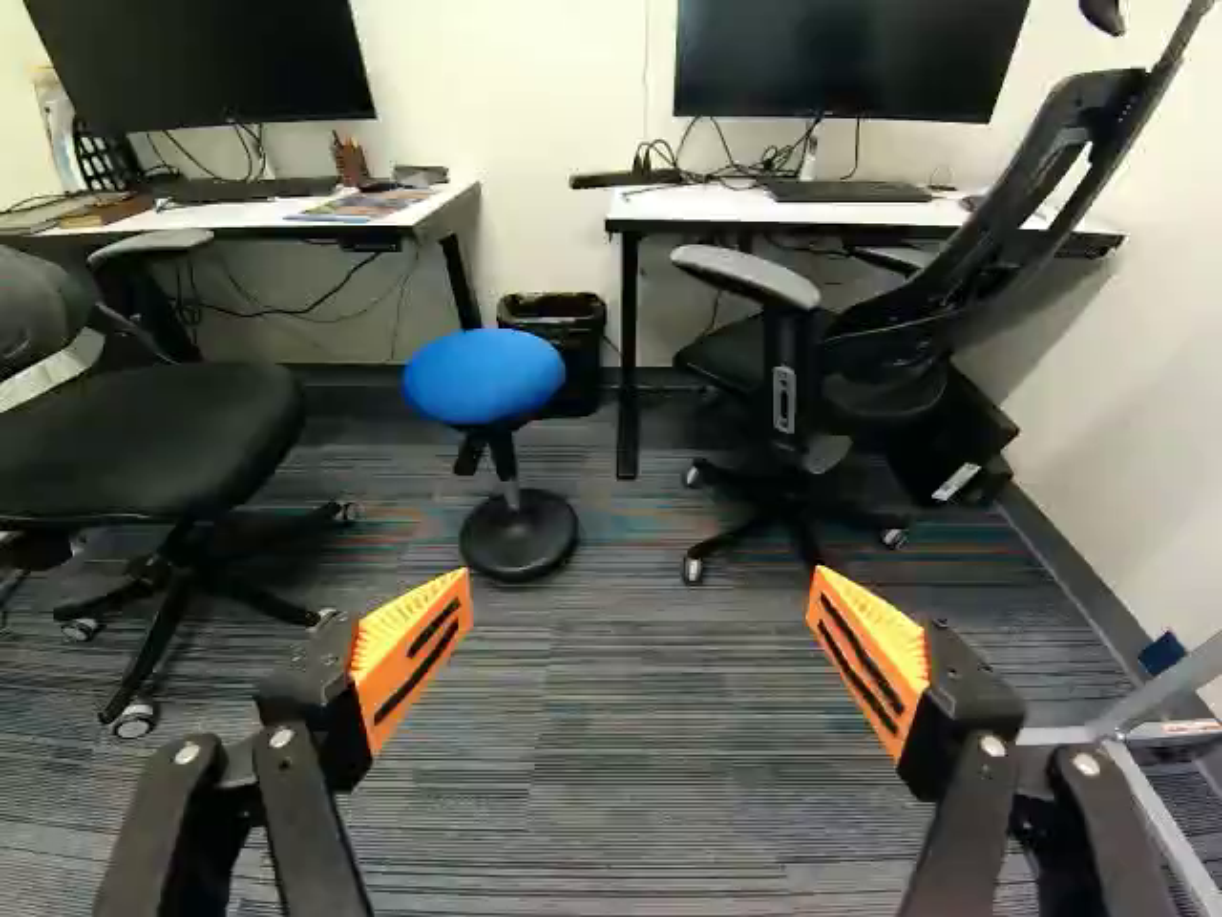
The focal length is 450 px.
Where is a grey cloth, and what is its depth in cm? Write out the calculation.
Position in the image: (728, 268)
Edges: (676, 250), (820, 301)
Size in pixels = √((820 − 676)² + (301 − 250)²) = 153 px
True size ≈ 24.4 cm
Distance = focal length × true size / size in pixels = 450 × 24.4 / 153 = 71.8 cm
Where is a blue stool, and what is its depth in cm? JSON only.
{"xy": [485, 381], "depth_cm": 82.4}
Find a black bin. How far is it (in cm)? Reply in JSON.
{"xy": [569, 319], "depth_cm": 150.1}
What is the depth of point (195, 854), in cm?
8.9
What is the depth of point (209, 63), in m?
1.10
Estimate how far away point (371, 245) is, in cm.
103.5
